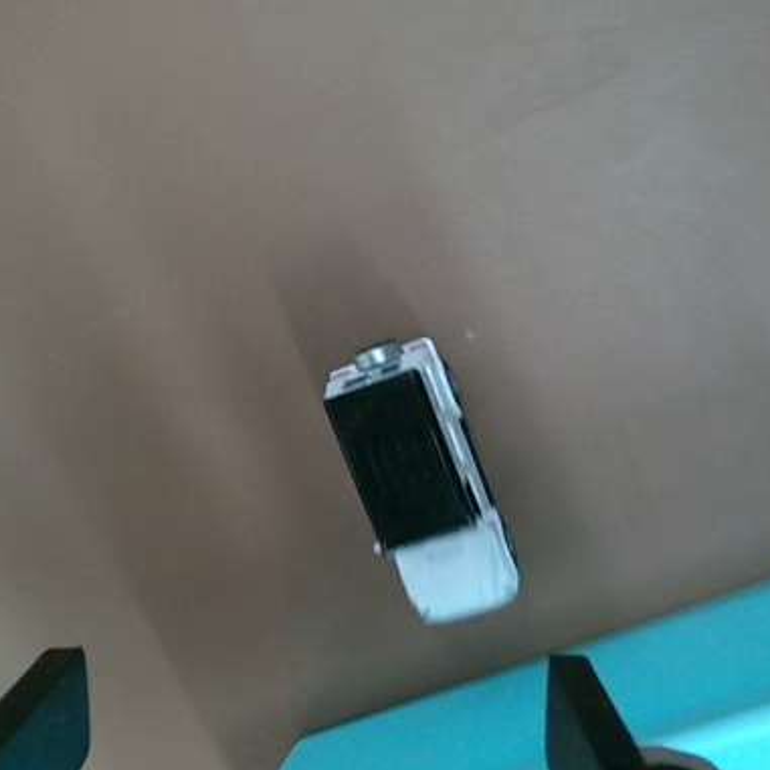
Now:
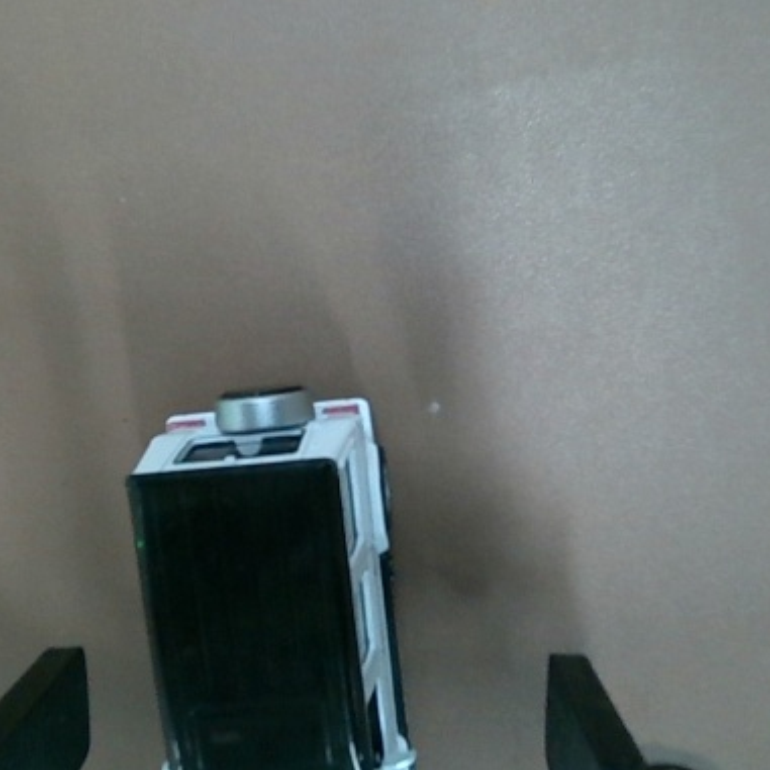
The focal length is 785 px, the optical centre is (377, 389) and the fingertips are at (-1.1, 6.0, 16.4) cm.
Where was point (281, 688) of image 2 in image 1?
[418, 484]
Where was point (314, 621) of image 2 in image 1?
[425, 447]
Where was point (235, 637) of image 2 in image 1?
[393, 459]
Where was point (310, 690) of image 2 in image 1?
[432, 481]
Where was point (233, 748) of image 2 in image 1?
[404, 522]
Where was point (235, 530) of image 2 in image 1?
[380, 410]
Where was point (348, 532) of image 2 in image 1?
[433, 403]
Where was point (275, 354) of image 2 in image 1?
[376, 325]
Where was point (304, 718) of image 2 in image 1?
[433, 498]
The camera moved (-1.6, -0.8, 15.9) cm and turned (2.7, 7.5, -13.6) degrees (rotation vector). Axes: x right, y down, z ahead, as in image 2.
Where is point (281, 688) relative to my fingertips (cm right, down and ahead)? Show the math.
Same point in image 1: (418, 484)
Lens distortion: small
Corrected for the turn = (418, 484) rotated by (-2.7, -7.5, 13.6) degrees = (288, 517)
Shift in y = 517 - 688 = -171 px
Pixels from centre = 517 - 389 = 128 px
Depth = (focal length * move down - pixels from centre * move ahead) / shift = (785 * (-0.8) - 128 * 15.9) / (-171) = (-628 - 2035.2) / (-171) = -2663.2 / (-171) = 15.6 cm
Right of the camera = (x - centre x) * depth / focal length = (281 - 377) * 15.6 / 785 = -1.9 cm
Down from the camera = (y - centre y) * depth / focal length = (688 - 389) * 15.6 / 785 = 5.9 cm
Offset = (right, down, depth) - fingertips = (-1.9, 5.9, 15.6) - (-1.1, 6.0, 16.4) = (-0.8, -0.1, -0.8) cm
Between the fingers? yes
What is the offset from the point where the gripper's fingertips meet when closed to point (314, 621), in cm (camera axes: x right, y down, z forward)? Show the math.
Same point in image 1: (425, 447)
Lens distortion: small
Corrected for the turn = (425, 447) rotated by (-2.7, -7.5, 13.6) degrees = (304, 482)
Shift in y = 482 - 621 = -139 px
Pixels from centre = 482 - 389 = 93 px
Depth = (focal length * move down - pixels from centre * move ahead) / shift = (785 * (-0.8) - 93 * 15.9) / (-139) = (-628 - 1478.7) / (-139) = -2106.7 / (-139) = 15.2 cm
Right of the camera = (x - centre x) * depth / focal length = (314 - 377) * 15.2 / 785 = -1.2 cm
Down from the camera = (y - centre y) * depth / focal length = (621 - 389) * 15.2 / 785 = 4.5 cm
Offset = (right, down, depth) - fingertips = (-1.2, 4.5, 15.2) - (-1.1, 6.0, 16.4) = (-0.1, -1.5, -1.2) cm
Between the fingers? maybe
